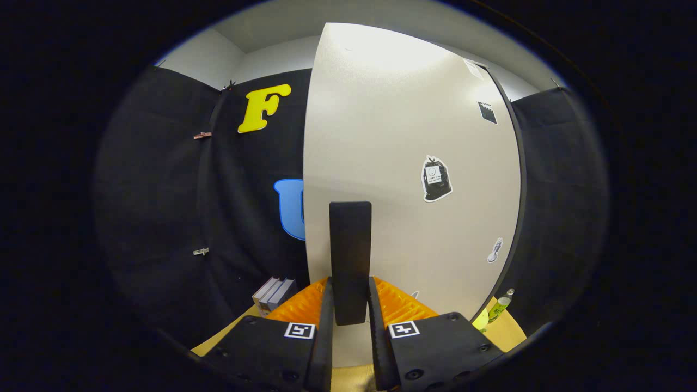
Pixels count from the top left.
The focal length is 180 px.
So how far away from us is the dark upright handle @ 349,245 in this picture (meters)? 0.120
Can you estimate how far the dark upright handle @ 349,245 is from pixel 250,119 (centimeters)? 84.6
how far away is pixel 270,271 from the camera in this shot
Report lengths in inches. 27.4
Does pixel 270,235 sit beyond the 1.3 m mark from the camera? No
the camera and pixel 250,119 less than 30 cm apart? No
